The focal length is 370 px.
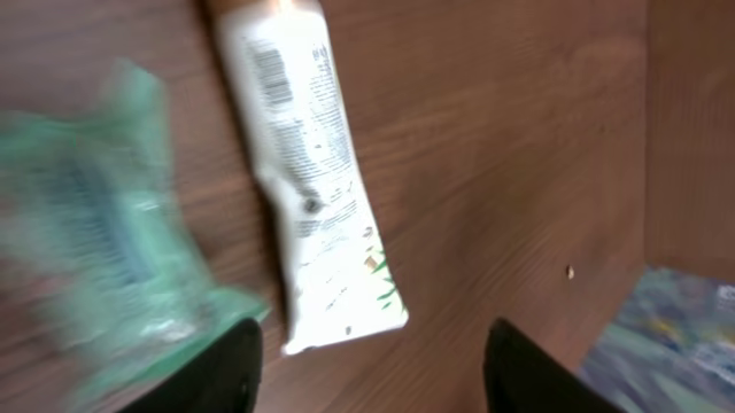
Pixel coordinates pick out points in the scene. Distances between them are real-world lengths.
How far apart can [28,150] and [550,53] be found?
16.29 inches

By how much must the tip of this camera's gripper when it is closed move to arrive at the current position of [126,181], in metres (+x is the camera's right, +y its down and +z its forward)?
(-0.080, -0.042, 0.029)

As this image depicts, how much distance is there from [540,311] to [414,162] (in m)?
0.278

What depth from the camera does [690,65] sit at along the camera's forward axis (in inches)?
21.35

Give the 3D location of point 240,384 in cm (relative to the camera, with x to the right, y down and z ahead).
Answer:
(-2.8, 3.9, 8.1)

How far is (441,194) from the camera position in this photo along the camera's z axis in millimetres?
294

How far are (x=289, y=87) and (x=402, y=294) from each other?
17.9 centimetres

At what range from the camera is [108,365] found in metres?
0.132

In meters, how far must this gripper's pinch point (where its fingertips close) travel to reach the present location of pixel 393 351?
0.202

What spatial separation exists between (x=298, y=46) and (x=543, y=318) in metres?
0.420

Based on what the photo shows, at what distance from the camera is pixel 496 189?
1.121 feet

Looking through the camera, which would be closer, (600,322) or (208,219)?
(208,219)

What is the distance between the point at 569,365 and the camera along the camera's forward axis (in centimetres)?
50.7

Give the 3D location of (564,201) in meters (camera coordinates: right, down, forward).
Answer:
(0.229, -0.007, 0.435)

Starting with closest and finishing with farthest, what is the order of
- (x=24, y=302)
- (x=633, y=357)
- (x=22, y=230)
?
(x=22, y=230), (x=24, y=302), (x=633, y=357)

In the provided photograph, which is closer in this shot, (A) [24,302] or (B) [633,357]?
(A) [24,302]

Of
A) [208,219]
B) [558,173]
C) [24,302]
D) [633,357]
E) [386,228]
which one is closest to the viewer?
[24,302]

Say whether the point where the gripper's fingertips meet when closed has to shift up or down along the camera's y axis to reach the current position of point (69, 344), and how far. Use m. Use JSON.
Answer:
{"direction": "down", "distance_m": 0.024}

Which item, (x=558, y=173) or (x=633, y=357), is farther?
(x=633, y=357)

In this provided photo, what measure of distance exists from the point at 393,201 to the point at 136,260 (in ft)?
0.551

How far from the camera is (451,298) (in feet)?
1.049

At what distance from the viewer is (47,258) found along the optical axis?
4.61 inches

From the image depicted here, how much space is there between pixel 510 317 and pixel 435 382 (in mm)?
118

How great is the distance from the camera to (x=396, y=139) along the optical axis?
25.7 centimetres

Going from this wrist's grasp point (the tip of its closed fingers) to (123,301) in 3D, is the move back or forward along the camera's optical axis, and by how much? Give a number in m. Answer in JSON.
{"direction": "forward", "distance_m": 0.033}

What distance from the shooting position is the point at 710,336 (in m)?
0.680

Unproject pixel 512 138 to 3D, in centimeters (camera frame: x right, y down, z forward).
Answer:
(13.5, -6.5, 34.9)
